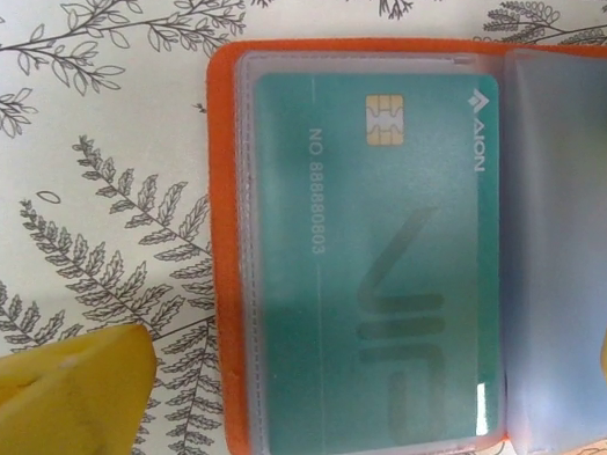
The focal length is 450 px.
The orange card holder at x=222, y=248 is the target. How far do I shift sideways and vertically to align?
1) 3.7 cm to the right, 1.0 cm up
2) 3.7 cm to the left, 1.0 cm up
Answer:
2
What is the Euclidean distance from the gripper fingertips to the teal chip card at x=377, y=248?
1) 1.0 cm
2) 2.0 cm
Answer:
2
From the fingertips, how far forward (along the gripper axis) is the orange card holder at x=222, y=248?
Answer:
2.0 cm.
